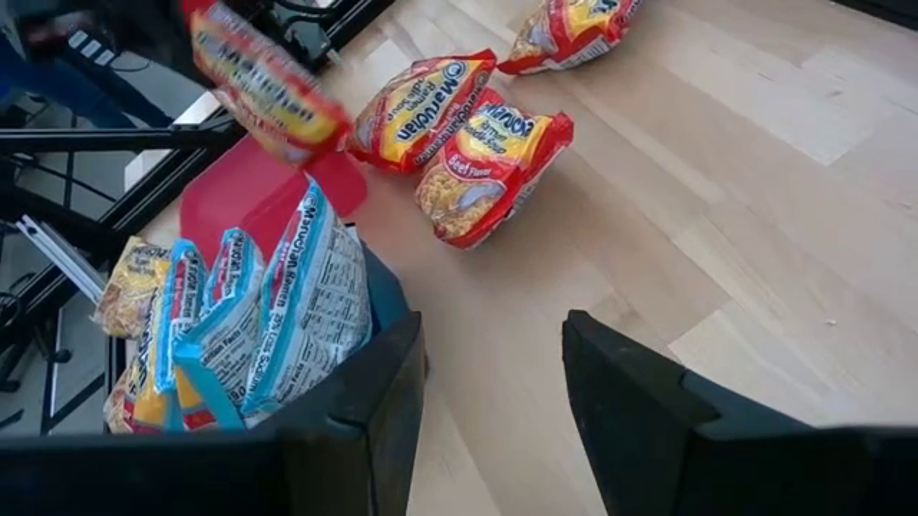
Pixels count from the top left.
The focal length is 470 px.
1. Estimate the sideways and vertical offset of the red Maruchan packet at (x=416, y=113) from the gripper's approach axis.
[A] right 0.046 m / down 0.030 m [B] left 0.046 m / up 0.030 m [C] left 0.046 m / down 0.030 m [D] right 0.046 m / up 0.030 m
[B] left 0.046 m / up 0.030 m
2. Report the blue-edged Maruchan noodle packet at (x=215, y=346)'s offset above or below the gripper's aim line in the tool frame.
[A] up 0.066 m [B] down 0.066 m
[B] down 0.066 m
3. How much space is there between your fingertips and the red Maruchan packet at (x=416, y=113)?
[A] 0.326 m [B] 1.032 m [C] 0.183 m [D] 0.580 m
[A] 0.326 m
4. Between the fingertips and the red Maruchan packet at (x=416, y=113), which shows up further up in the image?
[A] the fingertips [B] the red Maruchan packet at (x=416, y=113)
[B] the red Maruchan packet at (x=416, y=113)
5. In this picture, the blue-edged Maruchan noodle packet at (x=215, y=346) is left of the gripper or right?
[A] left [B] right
[A] left
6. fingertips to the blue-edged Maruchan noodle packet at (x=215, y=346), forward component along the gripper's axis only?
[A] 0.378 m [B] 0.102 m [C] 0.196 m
[B] 0.102 m
